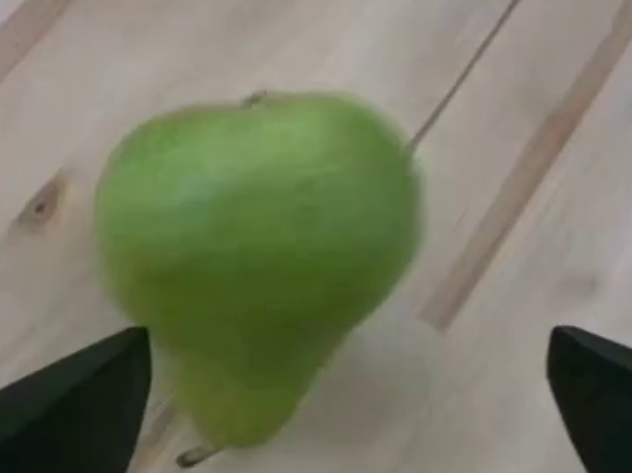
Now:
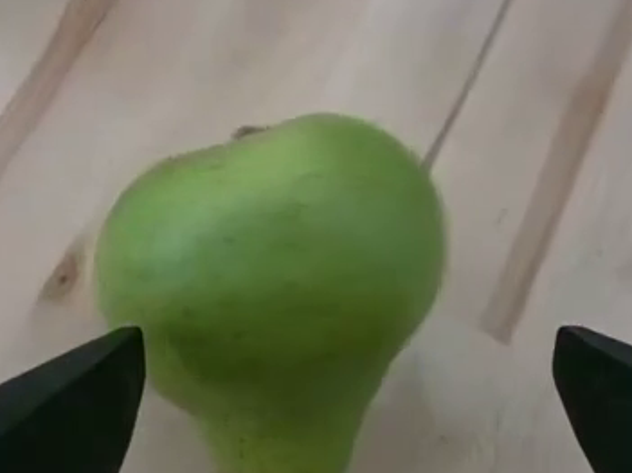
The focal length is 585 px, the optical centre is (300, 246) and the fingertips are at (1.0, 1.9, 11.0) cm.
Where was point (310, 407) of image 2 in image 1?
[269, 366]
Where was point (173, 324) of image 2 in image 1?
[165, 272]
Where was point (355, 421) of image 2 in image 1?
[303, 383]
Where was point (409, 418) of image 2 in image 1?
[346, 383]
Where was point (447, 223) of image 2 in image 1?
[424, 218]
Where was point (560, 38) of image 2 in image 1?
[547, 59]
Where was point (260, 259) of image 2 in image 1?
[259, 224]
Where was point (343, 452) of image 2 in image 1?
[290, 405]
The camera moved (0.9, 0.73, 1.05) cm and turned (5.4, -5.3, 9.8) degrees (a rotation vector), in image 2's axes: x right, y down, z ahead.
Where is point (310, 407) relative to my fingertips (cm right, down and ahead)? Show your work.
In image 1: (269, 366)
Lens distortion: small
Corrected for the turn = (269, 366) rotated by (-5.4, 5.3, -9.8) degrees = (349, 424)
Shift in x = 349 - 310 = 39 px
Pixels from centre = 349 - 300 = 49 px
Depth = (focal length * move right - pixels from centre * move ahead) / shift = (585 * 0.9 - 49 * 1.05) / 39 = (526.5 - 51.45) / 39 = 475.05 / 39 = 12.2 cm
Right of the camera = (x - centre x) * depth / focal length = (310 - 300) * 12.2 / 585 = 0.2 cm
Down from the camera = (y - centre y) * depth / focal length = (407 - 246) * 12.2 / 585 = 3.4 cm
Offset = (right, down, depth) - fingertips = (0.2, 3.4, 12.2) - (1.0, 1.9, 11.0) = (-0.8, 1.5, 1.2) cm
Between the fingers? maybe
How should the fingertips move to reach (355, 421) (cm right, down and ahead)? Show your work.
In image 1: (303, 383)
Lens distortion: small
Corrected for the turn = (303, 383) rotated by (-5.4, 5.3, -9.8) degrees = (387, 436)
Shift in x = 387 - 355 = 32 px
Pixels from centre = 387 - 300 = 87 px
Depth = (focal length * move right - pixels from centre * move ahead) / shift = (585 * 0.9 - 87 * 1.05) / 32 = (526.5 - 91.35) / 32 = 435.15 / 32 = 13.6 cm
Right of the camera = (x - centre x) * depth / focal length = (355 - 300) * 13.6 / 585 = 1.3 cm
Down from the camera = (y - centre y) * depth / focal length = (421 - 246) * 13.6 / 585 = 4.1 cm
Offset = (right, down, depth) - fingertips = (1.3, 4.1, 13.6) - (1.0, 1.9, 11.0) = (0.3, 2.2, 2.6) cm
Between the fingers? no
